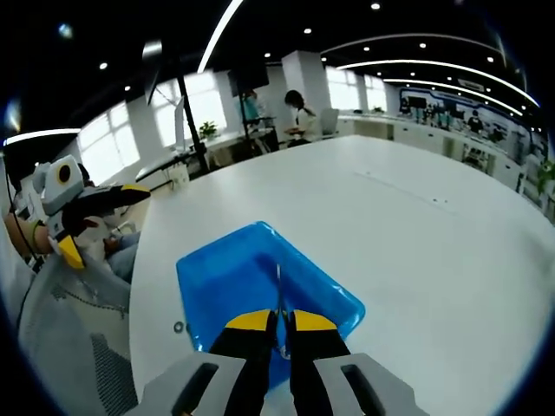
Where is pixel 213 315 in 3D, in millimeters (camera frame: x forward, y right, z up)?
(173, -73, -104)

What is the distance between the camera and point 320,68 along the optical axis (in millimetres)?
2859

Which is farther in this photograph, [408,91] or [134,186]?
[408,91]

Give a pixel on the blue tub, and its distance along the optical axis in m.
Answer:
(225, 278), 0.220 m

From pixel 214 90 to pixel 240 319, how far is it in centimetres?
448.7

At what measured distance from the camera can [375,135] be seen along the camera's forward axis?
2762 millimetres

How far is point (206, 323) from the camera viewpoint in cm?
14.7

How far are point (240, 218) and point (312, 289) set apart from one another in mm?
227

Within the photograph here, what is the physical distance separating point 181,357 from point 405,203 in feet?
1.432

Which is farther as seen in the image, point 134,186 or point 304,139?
point 304,139

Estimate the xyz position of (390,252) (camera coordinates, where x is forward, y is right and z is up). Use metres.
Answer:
(0.216, 0.151, -0.043)

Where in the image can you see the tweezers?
[278,290]

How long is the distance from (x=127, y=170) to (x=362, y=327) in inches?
179.78

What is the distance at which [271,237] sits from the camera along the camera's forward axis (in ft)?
0.683

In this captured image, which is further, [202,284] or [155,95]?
[155,95]

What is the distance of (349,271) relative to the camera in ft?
0.679

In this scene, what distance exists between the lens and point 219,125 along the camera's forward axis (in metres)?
3.559

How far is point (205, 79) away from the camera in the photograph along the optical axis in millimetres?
2881

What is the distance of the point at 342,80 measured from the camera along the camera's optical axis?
388.5cm
